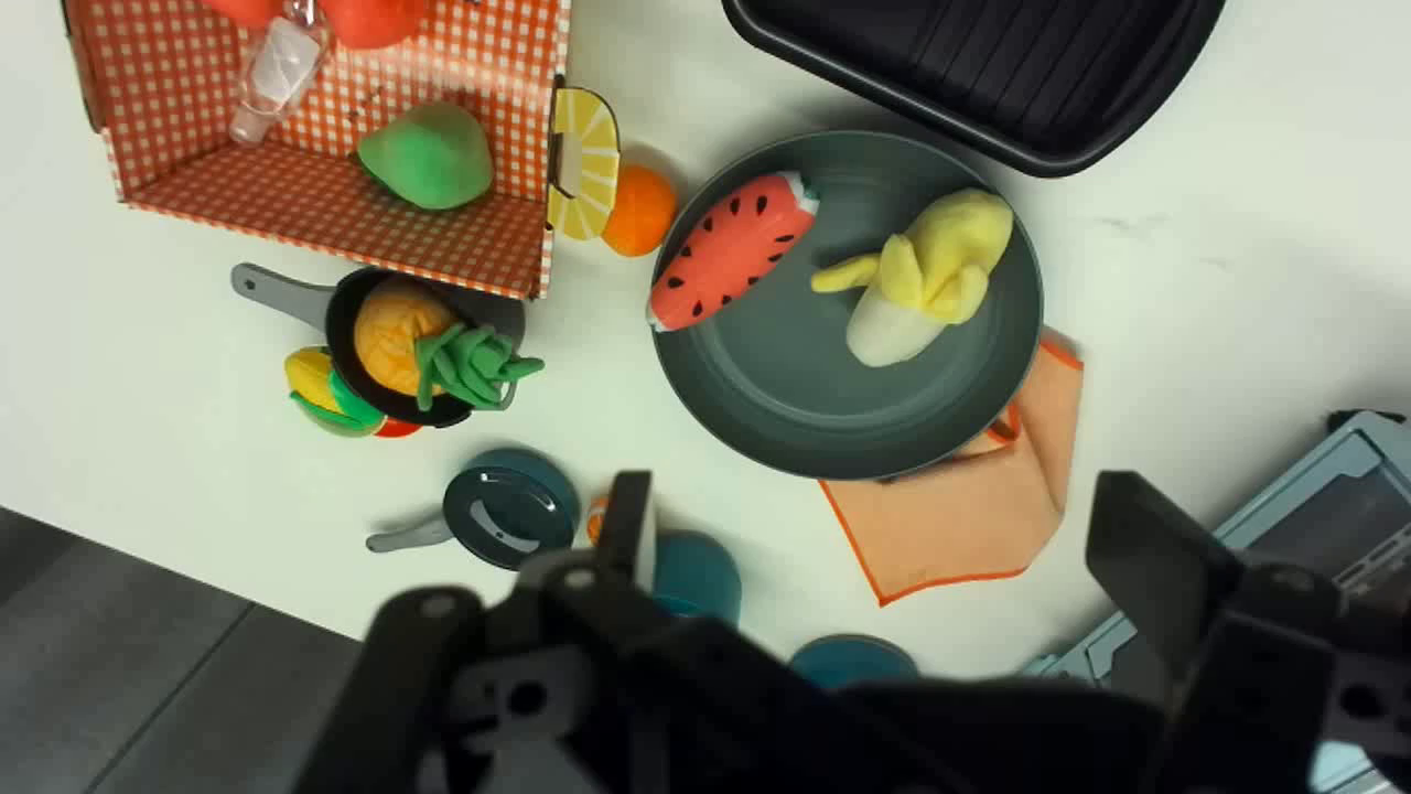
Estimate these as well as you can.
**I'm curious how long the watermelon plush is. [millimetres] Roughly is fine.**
125

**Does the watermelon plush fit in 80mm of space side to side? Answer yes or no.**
yes

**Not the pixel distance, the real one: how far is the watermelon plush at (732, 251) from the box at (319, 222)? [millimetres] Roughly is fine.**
255

